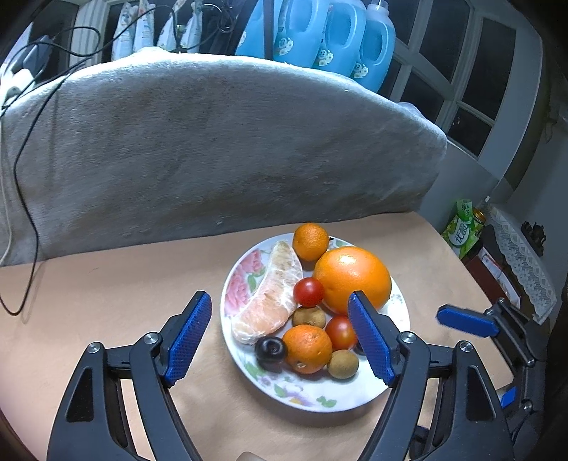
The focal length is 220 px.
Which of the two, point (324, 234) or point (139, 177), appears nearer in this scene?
point (139, 177)

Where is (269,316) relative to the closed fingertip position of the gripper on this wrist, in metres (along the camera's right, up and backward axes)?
(-0.007, -0.027, -0.026)

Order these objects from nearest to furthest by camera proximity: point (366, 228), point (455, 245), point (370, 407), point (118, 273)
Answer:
point (370, 407)
point (118, 273)
point (366, 228)
point (455, 245)

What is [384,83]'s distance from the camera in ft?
3.058

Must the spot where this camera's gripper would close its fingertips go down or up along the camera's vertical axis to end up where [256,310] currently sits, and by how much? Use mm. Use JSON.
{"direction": "down", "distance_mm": 22}

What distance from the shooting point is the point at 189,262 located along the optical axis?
0.212m

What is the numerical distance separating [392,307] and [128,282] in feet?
0.873

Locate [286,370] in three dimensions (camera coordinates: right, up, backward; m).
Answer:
(0.005, -0.104, -0.145)

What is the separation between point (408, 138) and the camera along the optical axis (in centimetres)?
23.9

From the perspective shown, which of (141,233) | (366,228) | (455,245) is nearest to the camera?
(141,233)

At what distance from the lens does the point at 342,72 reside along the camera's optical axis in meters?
0.366

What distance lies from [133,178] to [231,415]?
0.209 meters

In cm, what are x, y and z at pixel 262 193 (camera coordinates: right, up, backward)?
(-1.8, 4.5, -22.6)

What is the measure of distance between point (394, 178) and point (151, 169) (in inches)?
12.28

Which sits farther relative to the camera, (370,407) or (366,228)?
(366,228)

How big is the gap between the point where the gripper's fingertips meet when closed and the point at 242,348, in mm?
55

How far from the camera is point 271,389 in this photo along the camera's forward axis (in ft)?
0.398

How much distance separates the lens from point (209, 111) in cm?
14.4

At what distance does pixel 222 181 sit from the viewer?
0.197 m

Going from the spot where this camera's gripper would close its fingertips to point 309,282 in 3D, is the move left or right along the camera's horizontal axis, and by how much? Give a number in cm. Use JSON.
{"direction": "right", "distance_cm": 2.5}

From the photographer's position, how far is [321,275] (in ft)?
0.602

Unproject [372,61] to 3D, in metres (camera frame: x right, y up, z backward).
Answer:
(0.221, 0.412, -0.360)

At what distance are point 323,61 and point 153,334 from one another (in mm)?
523

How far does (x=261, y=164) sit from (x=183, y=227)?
4.20 inches

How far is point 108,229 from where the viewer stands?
0.578ft

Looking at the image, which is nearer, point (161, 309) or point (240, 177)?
point (161, 309)

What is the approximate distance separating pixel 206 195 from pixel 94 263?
0.150 metres
